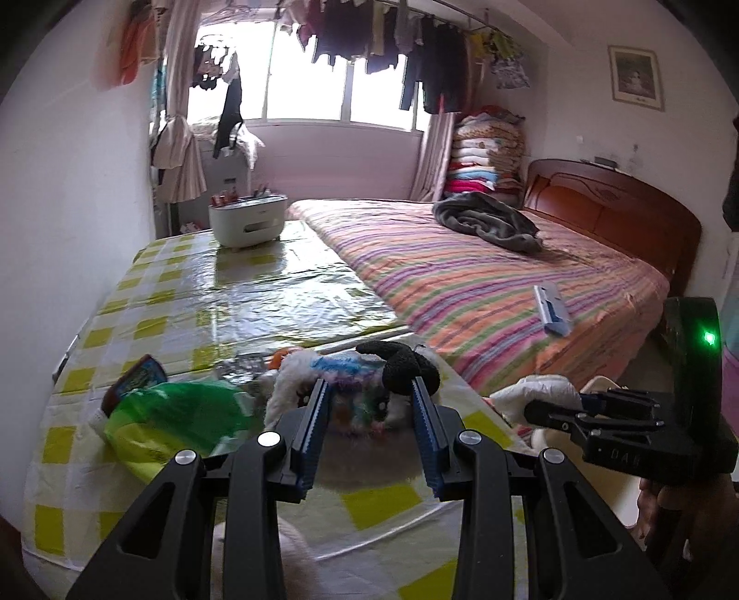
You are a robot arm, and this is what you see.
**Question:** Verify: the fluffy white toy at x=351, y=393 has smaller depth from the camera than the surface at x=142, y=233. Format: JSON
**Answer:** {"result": true}

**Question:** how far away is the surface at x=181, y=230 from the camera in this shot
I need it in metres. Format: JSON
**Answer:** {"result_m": 1.621}

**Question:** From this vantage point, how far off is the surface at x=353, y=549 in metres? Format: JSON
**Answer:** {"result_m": 0.147}

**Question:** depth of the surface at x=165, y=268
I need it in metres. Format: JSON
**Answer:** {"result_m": 0.548}

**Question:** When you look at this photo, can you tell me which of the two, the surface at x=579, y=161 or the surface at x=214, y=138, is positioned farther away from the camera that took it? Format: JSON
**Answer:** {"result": "surface at x=579, y=161"}

